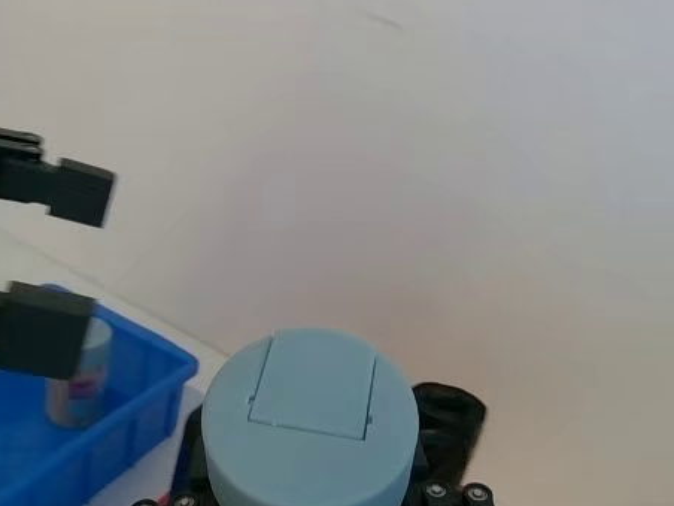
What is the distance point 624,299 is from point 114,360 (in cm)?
40.3

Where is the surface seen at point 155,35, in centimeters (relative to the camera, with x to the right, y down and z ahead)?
(-16.8, -20.2, 53.7)

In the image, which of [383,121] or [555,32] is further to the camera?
[383,121]

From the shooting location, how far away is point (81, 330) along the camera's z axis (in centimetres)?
12.2

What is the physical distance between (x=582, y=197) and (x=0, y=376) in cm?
48.9

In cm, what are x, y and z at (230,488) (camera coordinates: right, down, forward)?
(-2.1, 4.7, 11.4)

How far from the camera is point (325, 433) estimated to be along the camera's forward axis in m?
0.123

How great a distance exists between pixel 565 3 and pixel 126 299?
1.677 feet

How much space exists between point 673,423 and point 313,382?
0.395 meters

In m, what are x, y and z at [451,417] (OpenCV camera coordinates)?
(0.063, 0.092, 0.331)

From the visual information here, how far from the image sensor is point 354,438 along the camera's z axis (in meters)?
0.122

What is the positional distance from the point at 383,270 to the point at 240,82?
20.6 centimetres

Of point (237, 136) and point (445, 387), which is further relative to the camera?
point (237, 136)

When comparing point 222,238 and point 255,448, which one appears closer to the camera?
point 255,448

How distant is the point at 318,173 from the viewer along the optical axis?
0.504 m

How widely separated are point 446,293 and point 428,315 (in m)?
0.026

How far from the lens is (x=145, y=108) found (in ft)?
1.854

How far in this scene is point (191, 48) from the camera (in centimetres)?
52.5

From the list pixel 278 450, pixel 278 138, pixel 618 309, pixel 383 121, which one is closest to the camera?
pixel 278 450

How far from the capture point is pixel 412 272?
0.490 meters

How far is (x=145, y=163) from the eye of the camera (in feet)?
1.917

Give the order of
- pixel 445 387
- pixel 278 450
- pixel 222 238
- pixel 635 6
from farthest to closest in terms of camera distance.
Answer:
pixel 222 238 > pixel 635 6 > pixel 445 387 > pixel 278 450

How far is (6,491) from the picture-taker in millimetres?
316
